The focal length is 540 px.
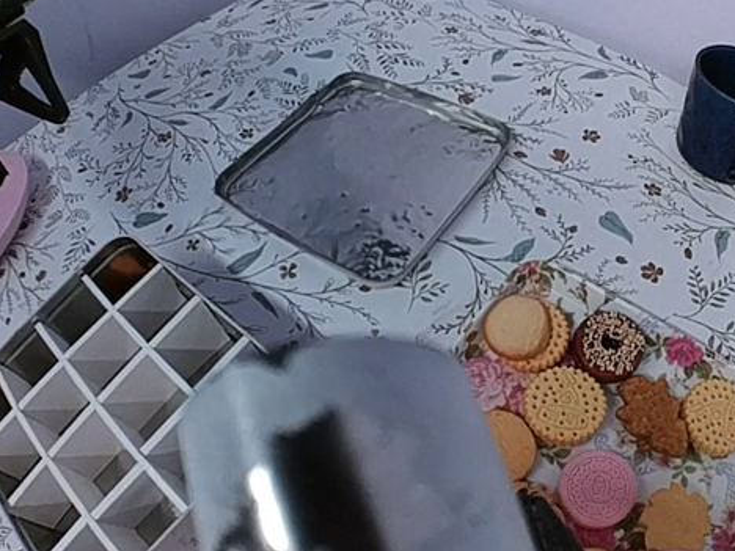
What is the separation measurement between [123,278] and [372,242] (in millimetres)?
179

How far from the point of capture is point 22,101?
0.354 m

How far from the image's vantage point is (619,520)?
23.8 cm

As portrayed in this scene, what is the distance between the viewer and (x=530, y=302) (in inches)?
12.22

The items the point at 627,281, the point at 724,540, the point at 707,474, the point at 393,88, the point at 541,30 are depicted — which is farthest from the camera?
the point at 541,30

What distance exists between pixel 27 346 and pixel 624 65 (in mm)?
574

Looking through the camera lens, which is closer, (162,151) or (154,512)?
(154,512)

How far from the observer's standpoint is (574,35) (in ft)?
1.653

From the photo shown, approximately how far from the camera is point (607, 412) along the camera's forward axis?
279 millimetres

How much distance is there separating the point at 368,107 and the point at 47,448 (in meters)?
0.372

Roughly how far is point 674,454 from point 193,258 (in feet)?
1.152

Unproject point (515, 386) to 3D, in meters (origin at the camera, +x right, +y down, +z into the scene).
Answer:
(0.086, 0.066, 0.300)

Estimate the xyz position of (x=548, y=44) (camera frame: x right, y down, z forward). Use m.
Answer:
(0.186, -0.239, 0.496)

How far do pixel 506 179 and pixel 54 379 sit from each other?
0.348 m

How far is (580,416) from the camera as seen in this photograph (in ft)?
0.889

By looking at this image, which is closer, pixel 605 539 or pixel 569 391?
pixel 605 539

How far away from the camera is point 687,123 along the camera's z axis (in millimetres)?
363

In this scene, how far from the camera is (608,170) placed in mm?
388

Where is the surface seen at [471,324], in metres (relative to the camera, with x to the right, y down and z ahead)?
(0.065, 0.031, 0.331)

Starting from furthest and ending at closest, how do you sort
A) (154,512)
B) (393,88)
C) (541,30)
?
(541,30) → (393,88) → (154,512)

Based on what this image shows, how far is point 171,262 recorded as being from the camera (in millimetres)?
394

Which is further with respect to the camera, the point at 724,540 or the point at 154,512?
the point at 154,512

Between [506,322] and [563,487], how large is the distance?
102 millimetres
